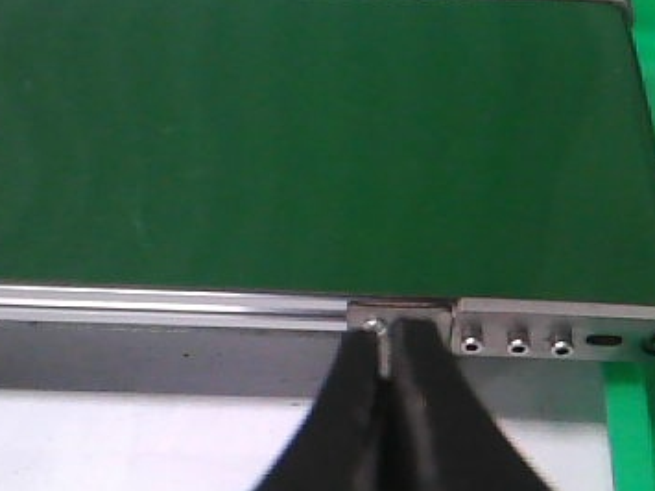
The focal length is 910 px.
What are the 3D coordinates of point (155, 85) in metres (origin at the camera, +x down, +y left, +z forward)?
(-0.060, 0.065, 0.344)

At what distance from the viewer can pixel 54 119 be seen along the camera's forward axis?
0.334 meters

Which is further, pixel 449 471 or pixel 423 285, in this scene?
pixel 423 285

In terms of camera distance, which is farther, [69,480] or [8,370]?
[8,370]

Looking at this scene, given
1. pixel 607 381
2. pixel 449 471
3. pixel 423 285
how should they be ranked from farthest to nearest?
pixel 607 381 > pixel 423 285 > pixel 449 471

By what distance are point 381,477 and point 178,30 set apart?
0.987 feet

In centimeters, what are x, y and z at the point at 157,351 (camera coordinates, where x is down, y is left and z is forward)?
(4.0, 6.4, 35.8)

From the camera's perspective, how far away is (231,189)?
0.315 metres

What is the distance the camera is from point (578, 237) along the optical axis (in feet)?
0.984

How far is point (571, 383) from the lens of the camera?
0.346m

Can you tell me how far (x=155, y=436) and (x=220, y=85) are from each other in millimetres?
130

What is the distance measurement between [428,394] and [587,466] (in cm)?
25.6

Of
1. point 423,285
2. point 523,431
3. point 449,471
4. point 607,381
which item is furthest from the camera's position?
point 523,431

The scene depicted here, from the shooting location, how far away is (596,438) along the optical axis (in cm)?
33.4

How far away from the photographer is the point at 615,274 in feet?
0.955

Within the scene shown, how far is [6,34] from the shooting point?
0.360 meters

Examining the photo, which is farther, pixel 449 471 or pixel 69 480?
pixel 69 480

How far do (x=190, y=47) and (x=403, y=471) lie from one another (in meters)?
0.290

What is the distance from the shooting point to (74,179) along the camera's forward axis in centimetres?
31.9

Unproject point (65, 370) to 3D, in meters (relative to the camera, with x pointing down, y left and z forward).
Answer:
(0.045, 0.097, 0.352)

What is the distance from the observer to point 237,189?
315 millimetres

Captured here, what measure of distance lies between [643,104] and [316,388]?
163 millimetres
